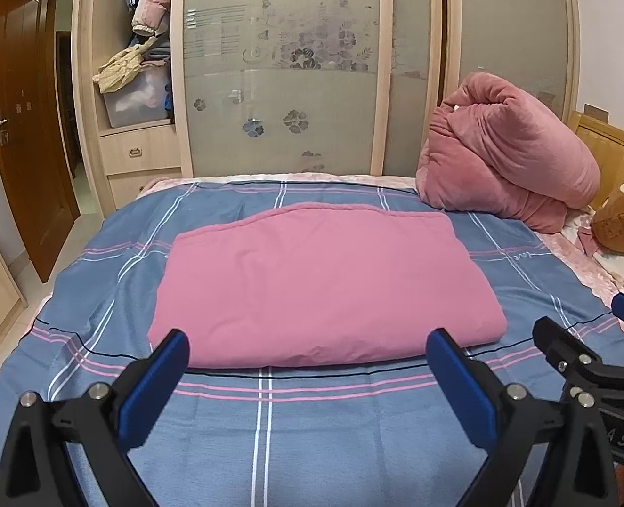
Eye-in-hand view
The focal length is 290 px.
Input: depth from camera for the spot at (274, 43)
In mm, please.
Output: approx. 858mm
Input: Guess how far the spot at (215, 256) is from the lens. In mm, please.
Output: approx. 472mm
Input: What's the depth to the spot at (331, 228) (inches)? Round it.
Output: approx. 21in
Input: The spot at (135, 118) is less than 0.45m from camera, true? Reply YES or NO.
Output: NO
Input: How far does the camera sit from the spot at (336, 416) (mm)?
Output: approx. 338mm
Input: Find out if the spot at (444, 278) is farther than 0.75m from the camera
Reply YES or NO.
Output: NO
